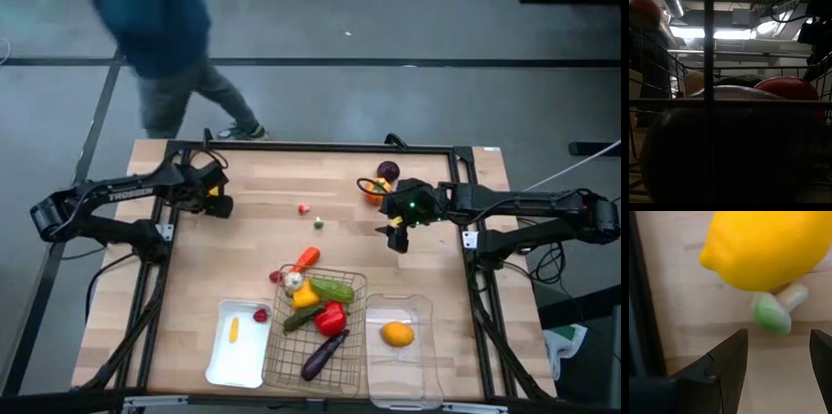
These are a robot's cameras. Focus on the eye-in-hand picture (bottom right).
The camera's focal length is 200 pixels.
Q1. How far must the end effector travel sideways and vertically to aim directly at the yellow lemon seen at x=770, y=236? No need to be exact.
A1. Left by 0 inches, up by 2 inches.

